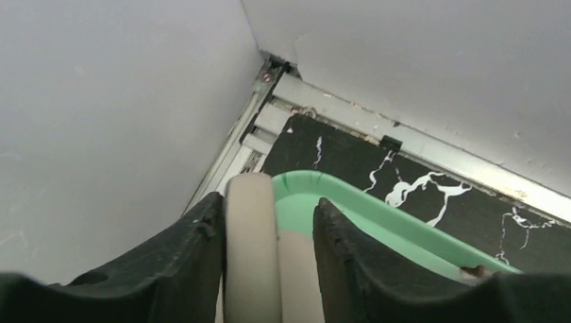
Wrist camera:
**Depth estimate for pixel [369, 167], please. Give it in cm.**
27.9 cm or so.

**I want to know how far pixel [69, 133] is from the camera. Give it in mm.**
Roughly 184 mm from the viewpoint.

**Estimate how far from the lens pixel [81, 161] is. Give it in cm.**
19.9 cm, roughly.

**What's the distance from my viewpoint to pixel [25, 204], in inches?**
Looks like 7.0 in.

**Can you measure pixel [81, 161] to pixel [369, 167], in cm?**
17.7 cm or so.

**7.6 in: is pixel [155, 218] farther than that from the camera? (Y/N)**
Y.

